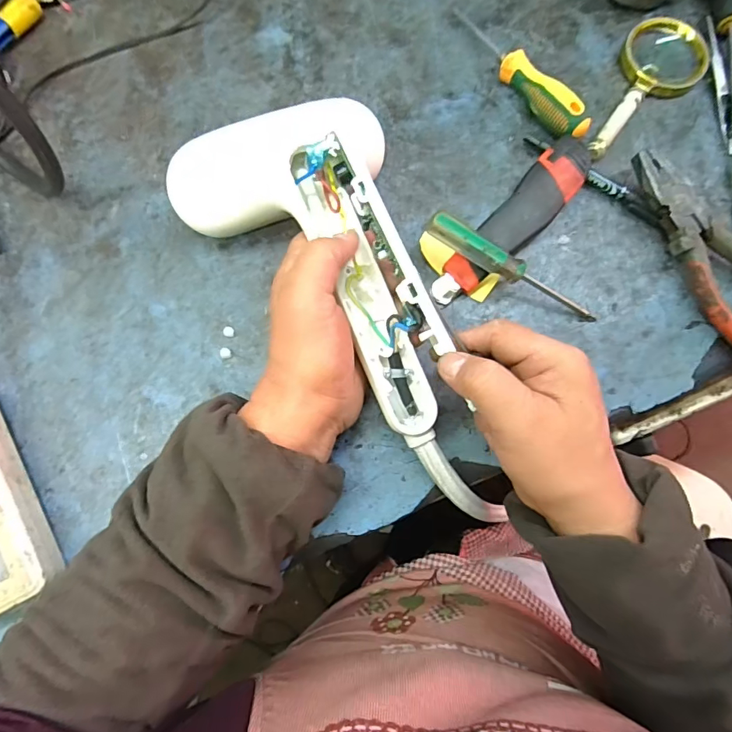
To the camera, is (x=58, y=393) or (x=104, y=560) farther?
(x=58, y=393)

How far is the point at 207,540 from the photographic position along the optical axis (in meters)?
0.242

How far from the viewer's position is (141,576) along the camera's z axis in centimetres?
23.6

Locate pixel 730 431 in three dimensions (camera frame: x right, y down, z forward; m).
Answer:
(0.951, 0.175, 1.246)

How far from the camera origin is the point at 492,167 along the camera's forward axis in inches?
15.42

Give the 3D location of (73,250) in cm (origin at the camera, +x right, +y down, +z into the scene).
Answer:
(-23.1, -9.0, 36.8)

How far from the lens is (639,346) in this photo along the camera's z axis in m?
0.360

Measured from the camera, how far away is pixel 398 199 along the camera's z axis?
38.5 centimetres

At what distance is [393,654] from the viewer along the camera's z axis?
287 mm

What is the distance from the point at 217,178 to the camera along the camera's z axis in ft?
1.048

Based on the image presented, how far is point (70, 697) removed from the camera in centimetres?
22.2

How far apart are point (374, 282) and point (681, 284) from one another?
246mm

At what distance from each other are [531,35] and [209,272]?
0.345 metres

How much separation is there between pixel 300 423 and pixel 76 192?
286mm

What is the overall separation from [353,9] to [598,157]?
0.817ft

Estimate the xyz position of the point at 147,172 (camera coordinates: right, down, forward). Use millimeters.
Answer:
(-179, -156, 384)

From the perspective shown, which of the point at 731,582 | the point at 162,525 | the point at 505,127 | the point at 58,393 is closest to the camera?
the point at 162,525

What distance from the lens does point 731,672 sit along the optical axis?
0.826 ft

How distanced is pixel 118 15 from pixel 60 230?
204mm

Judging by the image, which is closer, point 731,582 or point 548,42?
point 731,582

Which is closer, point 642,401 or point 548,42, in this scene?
point 642,401

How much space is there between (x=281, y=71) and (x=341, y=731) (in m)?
0.472

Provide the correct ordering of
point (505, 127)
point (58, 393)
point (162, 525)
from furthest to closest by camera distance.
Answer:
point (505, 127), point (58, 393), point (162, 525)
